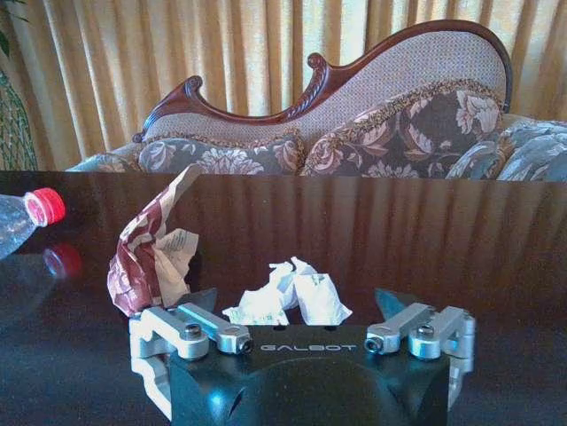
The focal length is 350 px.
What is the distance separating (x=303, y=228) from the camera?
32.8 cm

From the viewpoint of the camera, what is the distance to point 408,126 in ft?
4.16

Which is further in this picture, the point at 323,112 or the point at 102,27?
the point at 102,27

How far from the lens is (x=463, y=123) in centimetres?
121.8

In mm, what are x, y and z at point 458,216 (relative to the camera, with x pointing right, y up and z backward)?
(177, -1, -341)

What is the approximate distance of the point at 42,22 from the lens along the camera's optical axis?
207.6 centimetres

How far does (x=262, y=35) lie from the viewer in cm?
194.3

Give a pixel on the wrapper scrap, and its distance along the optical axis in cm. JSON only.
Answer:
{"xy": [151, 257], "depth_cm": 22.0}

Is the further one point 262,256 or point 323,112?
point 323,112

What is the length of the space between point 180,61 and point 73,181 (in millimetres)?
1847

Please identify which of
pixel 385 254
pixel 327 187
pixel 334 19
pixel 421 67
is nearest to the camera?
pixel 385 254

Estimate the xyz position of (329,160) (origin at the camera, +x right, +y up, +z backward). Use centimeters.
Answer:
(18.9, 21.2, -133.0)

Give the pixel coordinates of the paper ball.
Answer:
(288, 297)

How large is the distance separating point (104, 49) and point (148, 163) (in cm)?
115.9

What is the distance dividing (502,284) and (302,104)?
1.44m

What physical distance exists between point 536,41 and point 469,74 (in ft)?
2.71

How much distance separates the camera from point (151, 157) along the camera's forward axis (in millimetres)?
1438

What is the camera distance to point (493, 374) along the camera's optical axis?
17.4 cm

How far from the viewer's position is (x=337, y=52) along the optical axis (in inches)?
76.22
